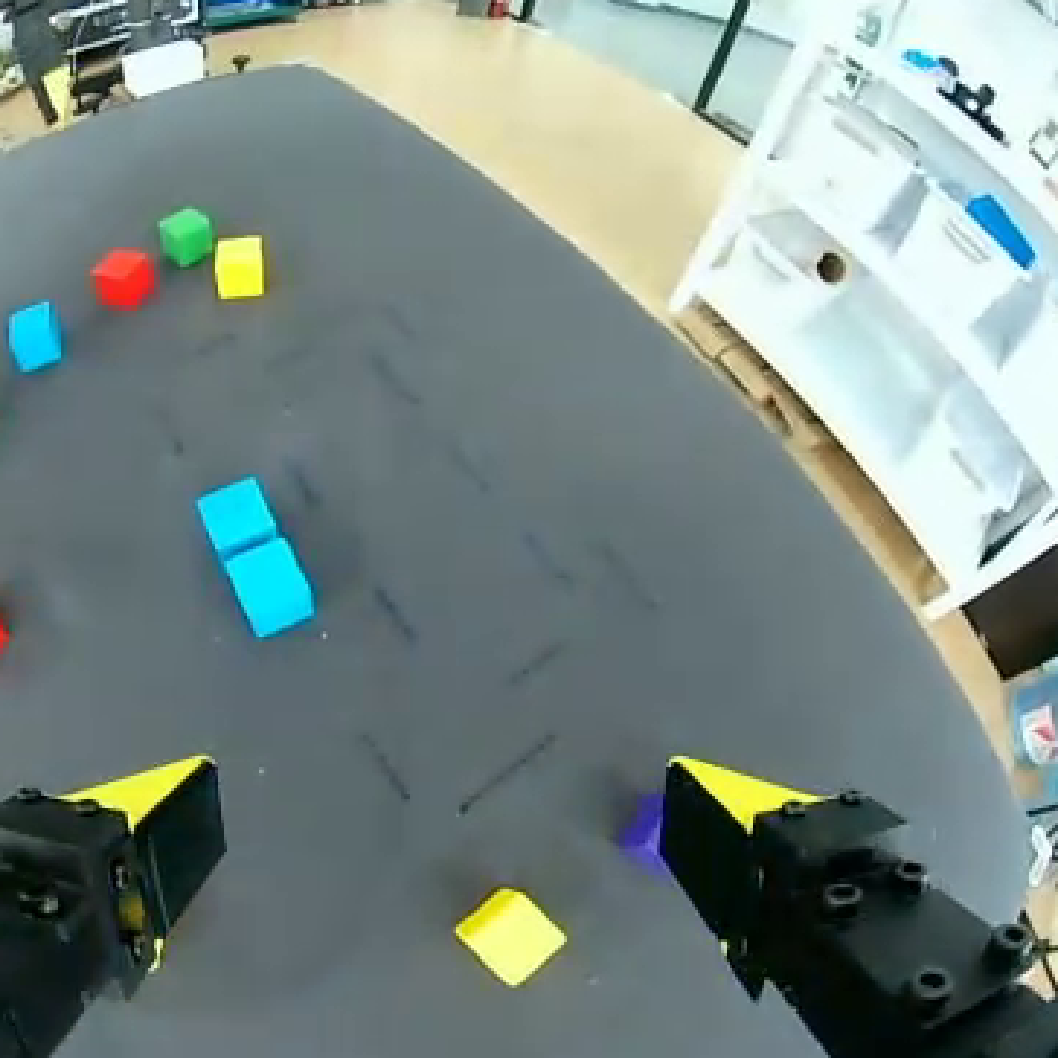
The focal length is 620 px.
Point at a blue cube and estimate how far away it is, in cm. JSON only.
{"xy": [233, 513], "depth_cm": 27.1}
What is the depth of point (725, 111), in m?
2.421
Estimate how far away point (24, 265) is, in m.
0.365
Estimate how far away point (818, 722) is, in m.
0.300
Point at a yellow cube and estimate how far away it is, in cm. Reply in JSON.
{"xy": [513, 934], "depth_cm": 20.5}
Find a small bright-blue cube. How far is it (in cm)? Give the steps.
Pixel: (265, 574)
Opposite edges: (255, 550), (289, 627)
Span in the image = √((289 - 255)² + (627 - 550)²) = 84 px
Real span ≈ 3.8 cm
Depth = focal length × real span / span in the image = 620 × 3.8 / 84 = 28.0 cm
